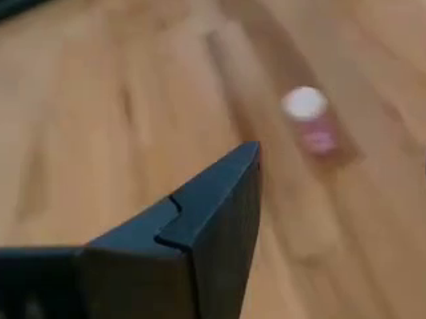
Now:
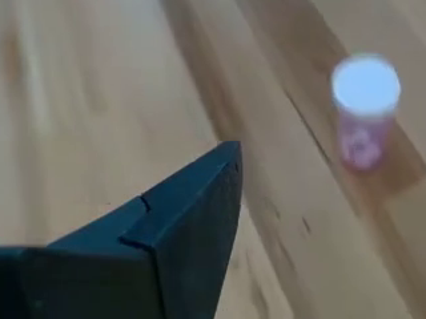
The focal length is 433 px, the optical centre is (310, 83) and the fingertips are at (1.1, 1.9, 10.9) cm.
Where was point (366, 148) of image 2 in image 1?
[324, 141]
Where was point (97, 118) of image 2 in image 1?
[175, 138]
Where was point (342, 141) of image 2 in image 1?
[307, 137]
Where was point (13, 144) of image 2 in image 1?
[129, 155]
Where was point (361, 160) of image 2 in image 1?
[320, 148]
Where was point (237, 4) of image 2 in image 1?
[257, 59]
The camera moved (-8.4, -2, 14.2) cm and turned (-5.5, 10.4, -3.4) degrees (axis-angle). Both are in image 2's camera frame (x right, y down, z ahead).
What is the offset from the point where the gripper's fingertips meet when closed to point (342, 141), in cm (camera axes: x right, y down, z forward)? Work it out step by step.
In image 1: (307, 137)
Lens distortion: small
Corrected for the turn = (307, 137) rotated by (5.5, -10.4, 3.4) degrees = (226, 93)
Parallax in x = 226 − 342 = -116 px
Pixels from centre = 226 − 310 = -84 px
Depth = (focal length × move right − pixels from centre × move ahead) / parallax = (433 × (-8.4) − (-84) × 14.2) / (-116) = (-3637.2 − (-1192.8)) / (-116) = -2444.4 / (-116) = 21.1 cm
Right of the camera = (x − centre x) × depth / focal length = (342 − 310) × 21.1 / 433 = 1.6 cm
Down from the camera = (y − centre y) × depth / focal length = (141 − 83) × 21.1 / 433 = 2.8 cm
From the fingertips = (right, down, depth) − fingertips = (1.6, 2.8, 21.1) − (1.1, 1.9, 10.9) = (0.5, 0.9, 10.2) cm
Between the fingers? no
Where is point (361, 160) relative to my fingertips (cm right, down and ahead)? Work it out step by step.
In image 1: (320, 148)
Lens distortion: small
Corrected for the turn = (320, 148) rotated by (5.5, -10.4, 3.4) degrees = (238, 105)
Parallax in x = 238 − 361 = -123 px
Pixels from centre = 238 − 310 = -72 px
Depth = (focal length × move right − pixels from centre × move ahead) / parallax = (433 × (-8.4) − (-72) × 14.2) / (-123) = (-3637.2 − (-1022.4)) / (-123) = -2614.8 / (-123) = 21.3 cm
Right of the camera = (x − centre x) × depth / focal length = (361 − 310) × 21.3 / 433 = 2.5 cm
Down from the camera = (y − centre y) × depth / focal length = (160 − 83) × 21.3 / 433 = 3.8 cm
From the fingertips = (right, down, depth) − fingertips = (2.5, 3.8, 21.3) − (1.1, 1.9, 10.9) = (1.4, 1.9, 10.4) cm
Between the fingers? no
